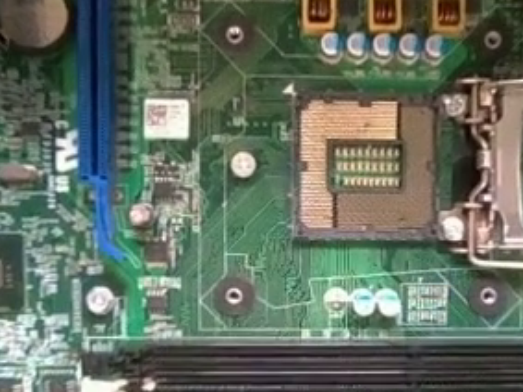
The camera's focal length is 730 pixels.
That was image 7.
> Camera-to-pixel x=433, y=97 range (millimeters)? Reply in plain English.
In camera coordinates, pixel x=433, y=97 has a depth of 211 mm.
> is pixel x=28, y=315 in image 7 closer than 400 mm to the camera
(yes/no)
Yes
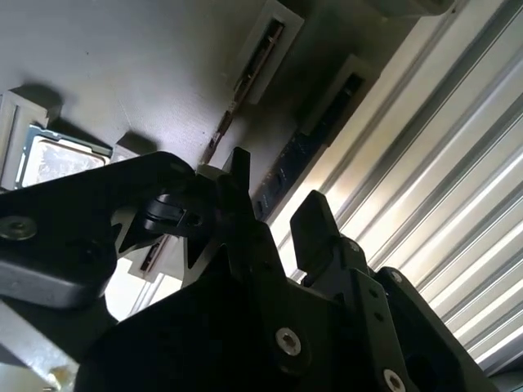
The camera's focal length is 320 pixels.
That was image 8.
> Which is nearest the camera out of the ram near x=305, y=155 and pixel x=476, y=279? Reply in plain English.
Out of the ram near x=305, y=155 and pixel x=476, y=279, closest to the camera is the ram near x=305, y=155.
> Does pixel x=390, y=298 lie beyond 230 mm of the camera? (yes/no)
No
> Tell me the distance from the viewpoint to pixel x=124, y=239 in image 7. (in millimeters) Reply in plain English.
The photo places pixel x=124, y=239 in image 7 at a depth of 215 mm.
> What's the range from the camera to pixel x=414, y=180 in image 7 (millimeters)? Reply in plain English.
From where the picture was taken, pixel x=414, y=180 in image 7 is about 212 mm away.
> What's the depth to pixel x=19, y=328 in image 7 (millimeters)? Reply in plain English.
The z-distance from the camera to pixel x=19, y=328 in image 7 is 215 mm.
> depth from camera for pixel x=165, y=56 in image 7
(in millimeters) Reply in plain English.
The estimated depth of pixel x=165, y=56 in image 7 from the camera is 217 mm.
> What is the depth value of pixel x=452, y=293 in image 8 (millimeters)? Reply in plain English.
The distance between the lens and pixel x=452, y=293 in image 8 is 222 mm.
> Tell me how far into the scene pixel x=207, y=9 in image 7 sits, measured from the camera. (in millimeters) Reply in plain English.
Looking through the camera, pixel x=207, y=9 in image 7 is about 218 mm away.
